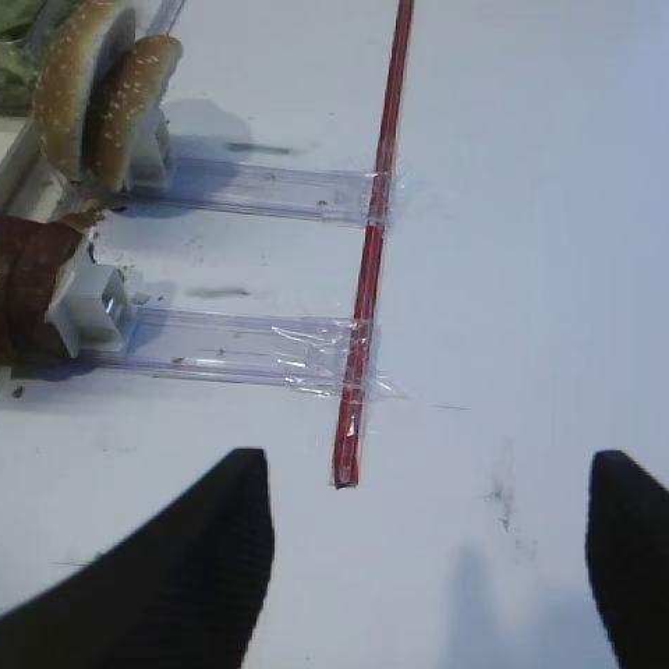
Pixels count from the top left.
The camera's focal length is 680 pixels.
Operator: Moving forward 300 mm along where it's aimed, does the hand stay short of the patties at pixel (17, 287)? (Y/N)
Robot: N.
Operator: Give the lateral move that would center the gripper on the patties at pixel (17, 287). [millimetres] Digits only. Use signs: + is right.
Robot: -164
